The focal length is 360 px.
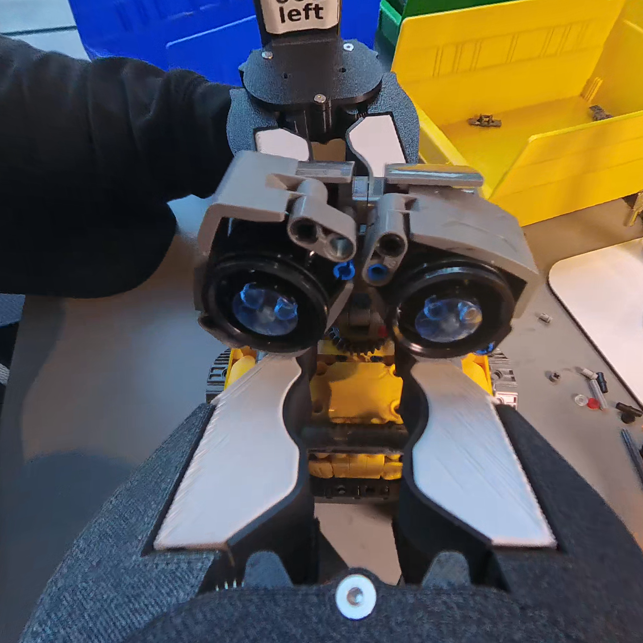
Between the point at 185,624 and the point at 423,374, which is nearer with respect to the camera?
the point at 185,624

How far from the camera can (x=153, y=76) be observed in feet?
0.972

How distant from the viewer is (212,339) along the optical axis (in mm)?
303

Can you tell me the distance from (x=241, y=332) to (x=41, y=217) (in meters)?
0.329

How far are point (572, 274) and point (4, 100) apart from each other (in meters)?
0.447

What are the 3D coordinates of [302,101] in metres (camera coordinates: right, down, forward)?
(-0.006, -0.106, 0.196)

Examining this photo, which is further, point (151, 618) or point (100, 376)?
point (100, 376)

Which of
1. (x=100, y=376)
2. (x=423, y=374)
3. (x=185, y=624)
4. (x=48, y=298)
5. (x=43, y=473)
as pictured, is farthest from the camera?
(x=48, y=298)

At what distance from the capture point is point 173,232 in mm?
376

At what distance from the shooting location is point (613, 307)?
0.921 ft

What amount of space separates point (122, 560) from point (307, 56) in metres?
0.236

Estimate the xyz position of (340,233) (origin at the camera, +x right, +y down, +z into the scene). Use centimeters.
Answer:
(0.5, -1.8, 8.2)

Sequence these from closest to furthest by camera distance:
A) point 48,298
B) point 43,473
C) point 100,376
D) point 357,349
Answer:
point 357,349
point 43,473
point 100,376
point 48,298

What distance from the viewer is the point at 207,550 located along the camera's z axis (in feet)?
0.195

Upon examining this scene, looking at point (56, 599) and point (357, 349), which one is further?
point (357, 349)

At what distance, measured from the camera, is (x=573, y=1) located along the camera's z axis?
401 millimetres

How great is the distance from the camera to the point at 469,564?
0.057 metres

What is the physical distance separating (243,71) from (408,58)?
26.4cm

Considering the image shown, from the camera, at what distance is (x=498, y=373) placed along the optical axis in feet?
0.548

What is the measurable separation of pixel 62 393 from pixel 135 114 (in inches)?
8.17

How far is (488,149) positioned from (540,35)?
0.425 feet

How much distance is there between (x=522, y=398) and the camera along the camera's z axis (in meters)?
0.246

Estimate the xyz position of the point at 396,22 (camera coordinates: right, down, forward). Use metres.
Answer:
(0.103, -0.377, 0.507)
